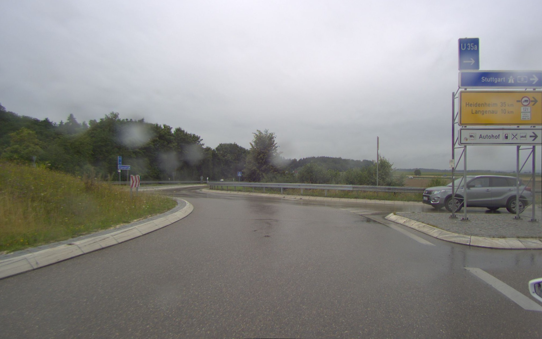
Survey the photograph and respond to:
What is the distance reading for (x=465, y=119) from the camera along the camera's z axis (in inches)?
327

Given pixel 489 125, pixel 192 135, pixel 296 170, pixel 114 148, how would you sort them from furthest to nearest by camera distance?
pixel 192 135 > pixel 114 148 > pixel 296 170 > pixel 489 125

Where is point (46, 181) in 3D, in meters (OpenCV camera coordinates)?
(-7.75, 0.33, 9.50)

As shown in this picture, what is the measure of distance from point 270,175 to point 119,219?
68.2ft

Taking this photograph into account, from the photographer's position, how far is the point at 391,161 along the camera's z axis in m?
21.2

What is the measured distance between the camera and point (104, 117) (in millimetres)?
49115

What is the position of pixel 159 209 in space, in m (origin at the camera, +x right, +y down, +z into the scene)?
(-3.98, 1.29, 9.78)

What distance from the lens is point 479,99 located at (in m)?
8.25

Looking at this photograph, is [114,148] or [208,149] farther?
[208,149]

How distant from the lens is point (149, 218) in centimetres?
735

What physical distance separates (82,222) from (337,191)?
14670 millimetres

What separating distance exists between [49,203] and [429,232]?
404 inches

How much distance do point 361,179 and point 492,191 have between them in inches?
368

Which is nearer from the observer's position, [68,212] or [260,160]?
[68,212]

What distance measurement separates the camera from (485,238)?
614 centimetres

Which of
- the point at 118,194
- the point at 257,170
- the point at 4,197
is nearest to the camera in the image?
the point at 4,197

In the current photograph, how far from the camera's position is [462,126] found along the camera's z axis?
8317mm

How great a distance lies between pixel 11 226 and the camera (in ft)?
18.0

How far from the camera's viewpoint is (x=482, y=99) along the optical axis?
27.0 feet

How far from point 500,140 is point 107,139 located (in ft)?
170

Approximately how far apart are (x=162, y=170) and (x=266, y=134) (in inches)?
1524

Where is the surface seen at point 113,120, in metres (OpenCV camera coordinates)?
(-28.25, -8.67, 49.03)

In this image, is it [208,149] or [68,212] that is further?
[208,149]
